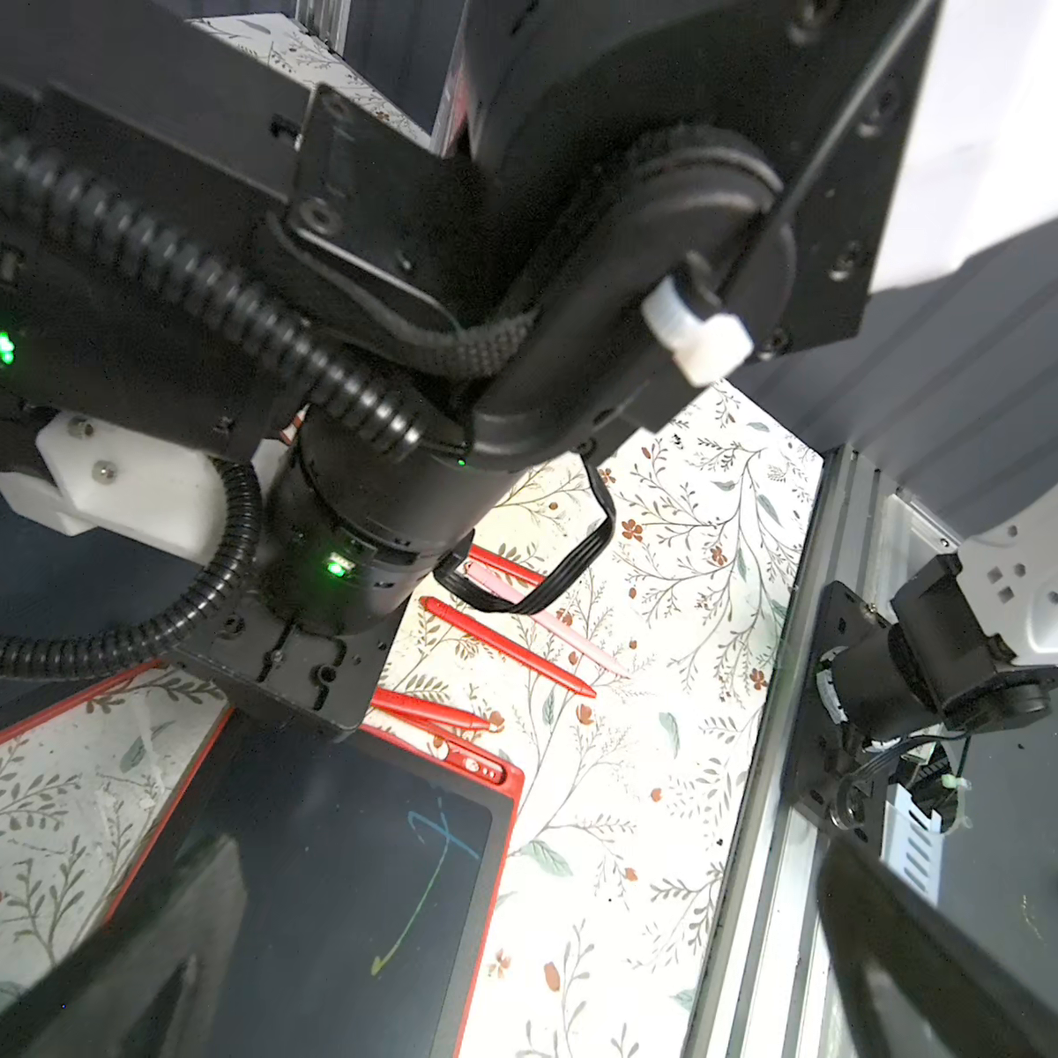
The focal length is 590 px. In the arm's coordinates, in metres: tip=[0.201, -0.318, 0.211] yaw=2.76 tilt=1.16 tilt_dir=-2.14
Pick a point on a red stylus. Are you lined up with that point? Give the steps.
Red stylus: pixel (440, 607)
Going straight down, the gripper lands at: (341, 954)
Error right in the image ≈ 0.027 m
Error up in the image ≈ 0.153 m
Image right, in the arm's axes = (cos(yaw), sin(yaw)) = (cos(2.76), sin(2.76)) = (-0.928, 0.372)
Image up, in the arm's axes = (-sin(yaw), cos(yaw)) = (-0.372, -0.928)
Move = error right × image right + error up × image up = 0.027 × (-0.928, 0.372) + 0.153 × (-0.372, -0.928) = (-0.082, -0.132) m
New position = tip + move = (0.201, -0.318) + (-0.082, -0.132) = (0.119, -0.450) m
Distance to move = √((-0.082)² + (-0.132)²) = 0.155 m
Lined up (within 0.02 m)? 0.155 ≥ 0.02, so no
